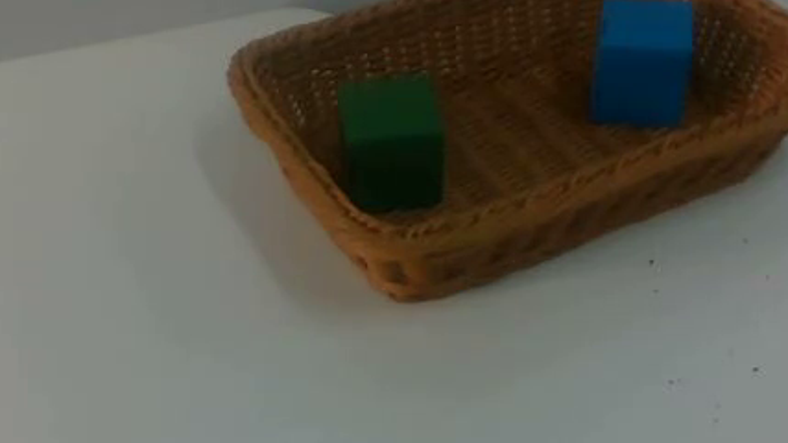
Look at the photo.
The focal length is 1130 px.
Imagine showing someone this image flipped left-to-right; which object would they see farther left, the green cube at pixel <394, 128> or the blue cube at pixel <646, 34>?
the blue cube
To help a person at the camera spot the green cube at pixel <394, 128>, should I tell them it's right or left of the blue cube at pixel <646, 34>?
left
If you moved each item into the custom-cut foam slot meant for the other, which would drop in easily, the green cube at pixel <394, 128> or the basket at pixel <525, 209>?
the green cube
Suppose the image is cut in two down the middle and only the right piece is saved. Is the part of the basket at pixel <525, 209> in the saved piece?
yes
Suppose the basket at pixel <525, 209> gets flicked horizontally so it leaves the picture as soon as possible. Does it go left or right?
right
